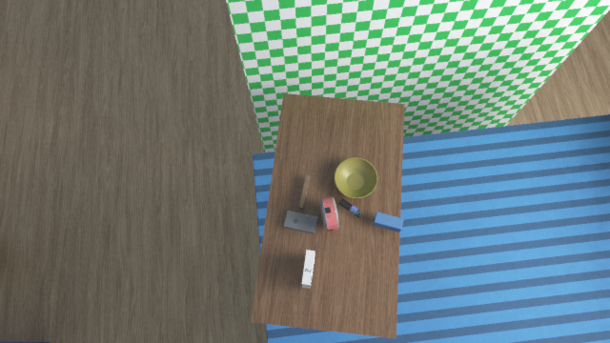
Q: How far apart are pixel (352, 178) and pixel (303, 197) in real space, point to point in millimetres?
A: 146 mm.
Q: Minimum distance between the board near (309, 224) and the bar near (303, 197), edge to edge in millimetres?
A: 13 mm.
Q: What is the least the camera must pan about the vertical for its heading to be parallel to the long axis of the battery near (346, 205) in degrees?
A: 51°.
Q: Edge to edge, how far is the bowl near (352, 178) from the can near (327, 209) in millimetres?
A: 30 mm.
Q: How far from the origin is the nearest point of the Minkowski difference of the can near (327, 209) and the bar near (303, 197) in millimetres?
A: 42 mm.
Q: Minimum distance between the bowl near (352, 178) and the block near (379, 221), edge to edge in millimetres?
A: 48 mm.
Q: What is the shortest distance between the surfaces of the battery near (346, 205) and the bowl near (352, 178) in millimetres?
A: 14 mm.
